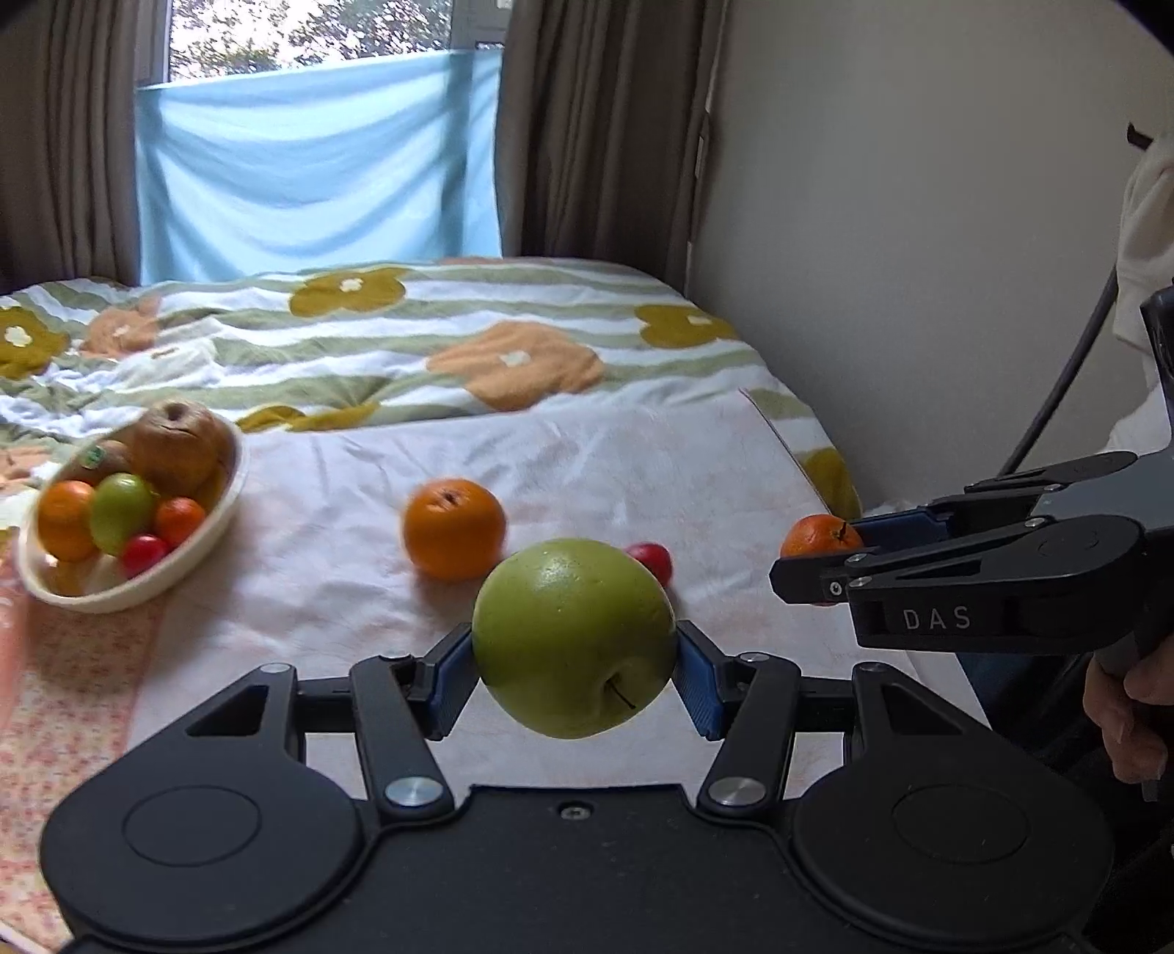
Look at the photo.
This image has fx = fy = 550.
Input: Does reaching the green apple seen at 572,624 with the camera take a longer move than reaching the tangerine seen at 454,525?
a: yes
b: no
Output: b: no
Input: If a torch held at the camera lights two identical objects, which ends up lit more weakly, the green apple or the tangerine seen at 454,525?
a: the green apple
b: the tangerine
Output: b: the tangerine
